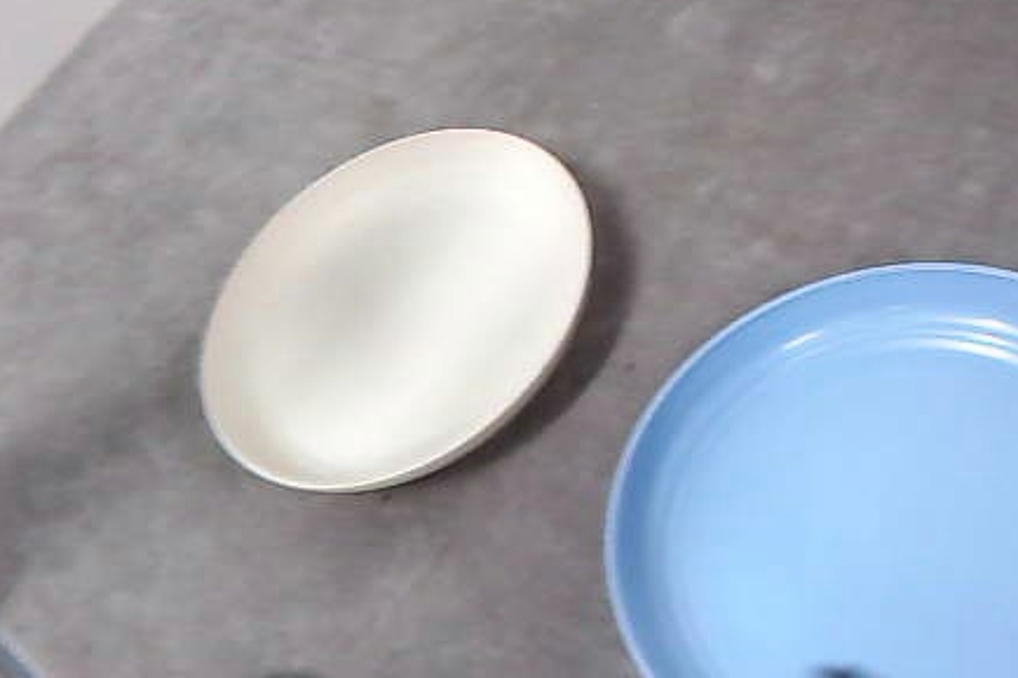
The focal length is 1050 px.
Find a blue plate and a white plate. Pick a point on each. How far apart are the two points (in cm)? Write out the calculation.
Blue plate: pixel (927, 521), depth: about 36.7 cm
White plate: pixel (402, 308), depth: about 51.5 cm
Difference in the image plane: about 22.5 cm
Depth difference = 51.5 - 36.7 = 14.8 cm
Total distance = sqrt(difference in the image plane^2 + depth difference^2) = sqrt(22.5^2 + 14.8^2) = 26.9 cm
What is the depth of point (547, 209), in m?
0.490
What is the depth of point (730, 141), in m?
0.491
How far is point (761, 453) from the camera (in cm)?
39.9
